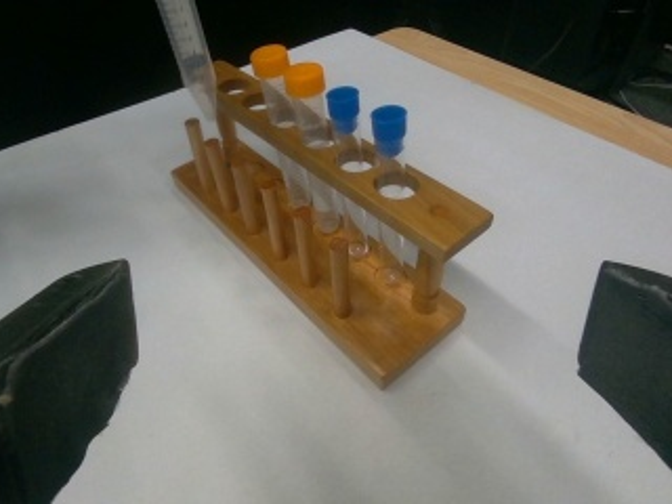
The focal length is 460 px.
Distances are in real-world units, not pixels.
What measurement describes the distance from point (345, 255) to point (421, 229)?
4.0 cm

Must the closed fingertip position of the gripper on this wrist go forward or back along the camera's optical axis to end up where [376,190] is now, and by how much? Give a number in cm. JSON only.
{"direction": "forward", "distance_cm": 12.1}

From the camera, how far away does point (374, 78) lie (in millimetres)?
492

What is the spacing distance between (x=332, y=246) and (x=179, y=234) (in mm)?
158

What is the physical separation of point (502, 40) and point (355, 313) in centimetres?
142.1

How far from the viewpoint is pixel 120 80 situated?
3.360 ft

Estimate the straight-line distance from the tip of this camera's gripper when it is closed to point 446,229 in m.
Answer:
0.107

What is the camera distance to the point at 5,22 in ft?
2.858

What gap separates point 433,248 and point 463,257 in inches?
4.58

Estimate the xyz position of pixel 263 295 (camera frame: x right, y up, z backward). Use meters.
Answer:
(-0.047, -0.028, -0.292)

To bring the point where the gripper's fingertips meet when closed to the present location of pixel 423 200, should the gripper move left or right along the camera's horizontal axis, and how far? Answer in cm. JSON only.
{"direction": "right", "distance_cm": 3.9}

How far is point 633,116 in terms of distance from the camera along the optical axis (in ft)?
1.525

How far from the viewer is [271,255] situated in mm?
296

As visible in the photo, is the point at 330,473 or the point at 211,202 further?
the point at 211,202

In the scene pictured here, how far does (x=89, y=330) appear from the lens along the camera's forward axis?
0.224 ft

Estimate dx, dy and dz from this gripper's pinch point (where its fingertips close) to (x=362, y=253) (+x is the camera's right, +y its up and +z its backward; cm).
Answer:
(1.4, 0.6, -18.0)

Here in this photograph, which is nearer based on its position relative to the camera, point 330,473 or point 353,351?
point 330,473

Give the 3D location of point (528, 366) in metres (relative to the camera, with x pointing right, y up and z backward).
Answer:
(0.105, -0.063, -0.255)

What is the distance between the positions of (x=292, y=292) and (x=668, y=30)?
201.7 centimetres

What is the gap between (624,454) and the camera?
8.75 inches

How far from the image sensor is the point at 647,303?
0.073 metres

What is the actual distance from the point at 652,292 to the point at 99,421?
0.090 m

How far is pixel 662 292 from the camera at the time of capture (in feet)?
0.237

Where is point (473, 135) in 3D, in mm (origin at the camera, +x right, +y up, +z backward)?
(121, 103, -411)

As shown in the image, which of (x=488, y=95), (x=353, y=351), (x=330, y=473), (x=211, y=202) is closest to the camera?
(x=330, y=473)

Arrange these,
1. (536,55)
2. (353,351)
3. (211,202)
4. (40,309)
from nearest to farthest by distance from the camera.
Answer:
(40,309), (353,351), (211,202), (536,55)

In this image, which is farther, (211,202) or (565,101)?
(565,101)
